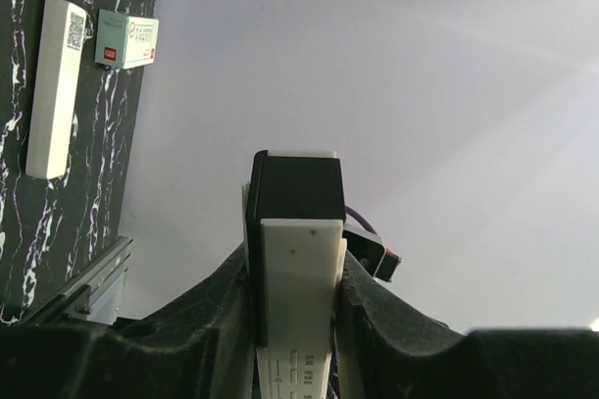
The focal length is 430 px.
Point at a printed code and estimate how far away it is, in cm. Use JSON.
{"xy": [75, 22], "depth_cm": 35.4}
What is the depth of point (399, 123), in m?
0.75
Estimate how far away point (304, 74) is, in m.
0.73
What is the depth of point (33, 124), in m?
0.35
